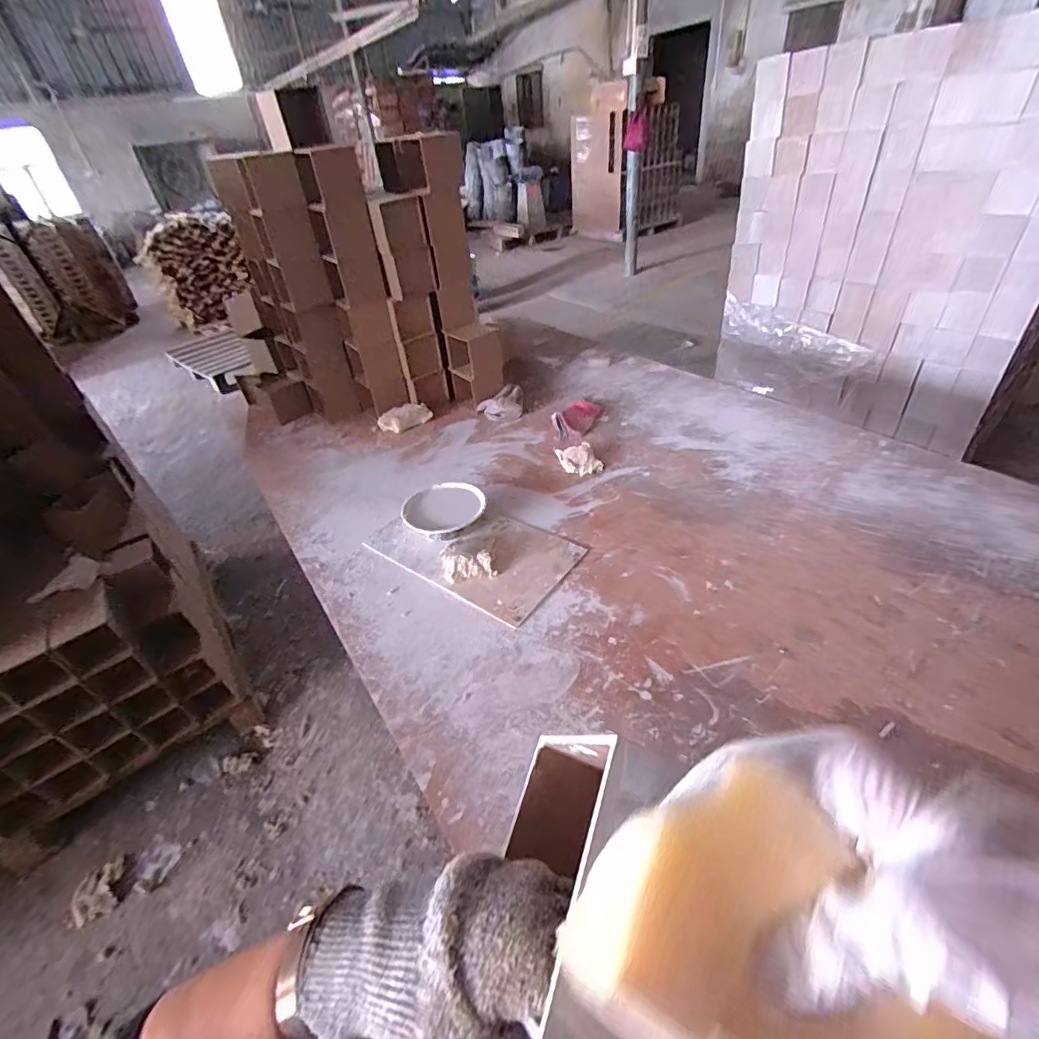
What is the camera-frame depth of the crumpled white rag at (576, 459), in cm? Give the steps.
Opposite edges: (554, 451), (604, 468)
Real span across the view: about 12.7 cm
Apparent span = sqrt((604 - 554)^2 + (468 - 451)^2) = 53 px
Focal length: about 510 px
Depth = focal length * real span / apparent span = 510 * 12.7 / 53 = 122.2 cm
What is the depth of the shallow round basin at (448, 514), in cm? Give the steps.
Opposite edges: (407, 527), (481, 490)
Real span across the view: about 17.5 cm
Apparent span = sqrt((481 - 407)^2 + (527 - 490)^2) = 83 px
Depth = focal length * real span / apparent span = 510 * 17.5 / 83 = 107.5 cm
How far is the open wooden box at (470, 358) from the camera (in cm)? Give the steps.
Opposite edges: (476, 322), (476, 406)
Real span across the view: about 24.3 cm
Apparent span = 406 - 322 = 84 px
Depth = focal length * real span / apparent span = 510 * 24.3 / 84 = 147.5 cm
